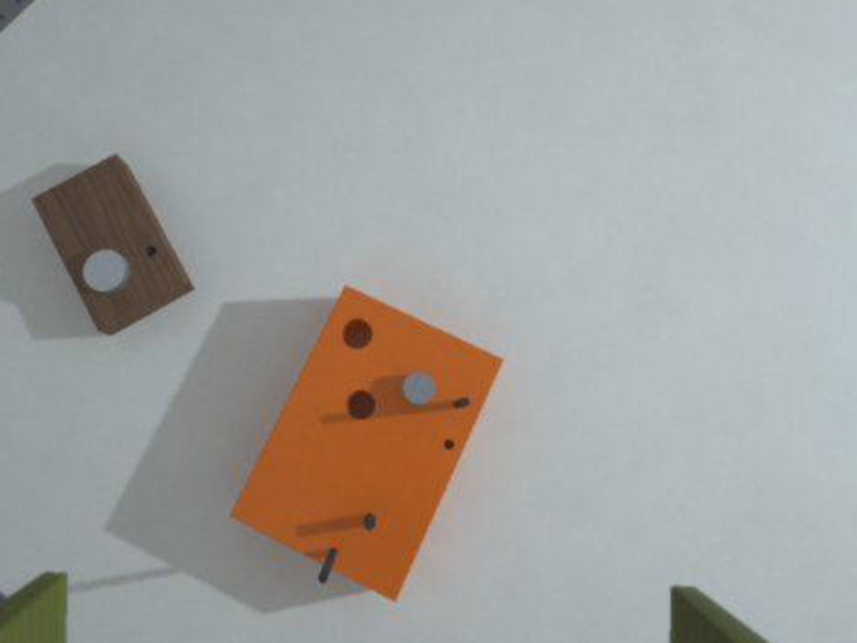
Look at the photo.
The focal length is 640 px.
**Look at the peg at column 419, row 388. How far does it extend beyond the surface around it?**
Approx. 0.9cm

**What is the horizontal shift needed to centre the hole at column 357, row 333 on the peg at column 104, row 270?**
Approx. 16.8cm

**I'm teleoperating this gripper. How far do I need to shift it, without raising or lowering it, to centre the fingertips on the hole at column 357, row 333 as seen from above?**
Approx. 9.2cm

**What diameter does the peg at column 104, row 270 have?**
Approx. 2.7cm

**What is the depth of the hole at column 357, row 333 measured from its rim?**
Approx. 2.2cm

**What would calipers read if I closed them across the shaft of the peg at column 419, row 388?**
Approx. 1.9cm

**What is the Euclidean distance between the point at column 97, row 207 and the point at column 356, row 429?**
Approx. 22.6cm

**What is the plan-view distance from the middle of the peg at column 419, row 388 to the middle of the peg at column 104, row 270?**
Approx. 21.3cm

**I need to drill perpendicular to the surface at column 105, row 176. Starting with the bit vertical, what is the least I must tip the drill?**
Approx. 0 deg

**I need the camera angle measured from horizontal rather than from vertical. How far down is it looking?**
Approx. 80 deg

